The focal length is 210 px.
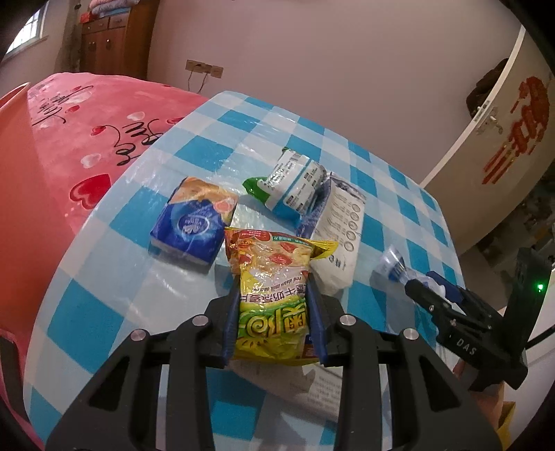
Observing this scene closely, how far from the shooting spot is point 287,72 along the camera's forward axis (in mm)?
1110

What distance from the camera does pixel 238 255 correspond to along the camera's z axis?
0.13 metres

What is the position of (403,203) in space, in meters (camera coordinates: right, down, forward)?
(0.246, -0.043, 0.350)

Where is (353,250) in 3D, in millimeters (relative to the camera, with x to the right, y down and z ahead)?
(76, 23, 193)

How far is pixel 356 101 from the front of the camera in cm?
110.6

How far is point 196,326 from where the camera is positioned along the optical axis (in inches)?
2.85

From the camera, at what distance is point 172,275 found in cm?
14.5

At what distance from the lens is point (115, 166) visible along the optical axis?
0.32m

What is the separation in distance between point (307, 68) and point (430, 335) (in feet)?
4.65

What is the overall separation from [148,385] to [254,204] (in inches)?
7.31

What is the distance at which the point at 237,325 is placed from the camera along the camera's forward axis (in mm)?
92

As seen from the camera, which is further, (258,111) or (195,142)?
(258,111)

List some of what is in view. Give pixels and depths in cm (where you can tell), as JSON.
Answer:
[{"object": "yellow snack packet", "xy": [274, 298], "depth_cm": 10.5}, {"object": "green-and-white pouch", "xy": [291, 187], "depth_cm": 20.8}, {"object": "blue tissue pack", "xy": [193, 226], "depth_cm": 16.1}, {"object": "printed paper sheet", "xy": [312, 385]}, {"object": "desk", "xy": [222, 153], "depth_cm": 24.5}, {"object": "white printed bag", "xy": [342, 229], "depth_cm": 20.3}]

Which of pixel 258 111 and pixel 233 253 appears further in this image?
pixel 258 111

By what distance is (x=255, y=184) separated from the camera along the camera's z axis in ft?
0.68

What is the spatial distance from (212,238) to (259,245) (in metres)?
0.05

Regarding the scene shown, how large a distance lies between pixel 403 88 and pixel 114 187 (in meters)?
1.46

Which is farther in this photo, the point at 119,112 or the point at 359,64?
the point at 359,64
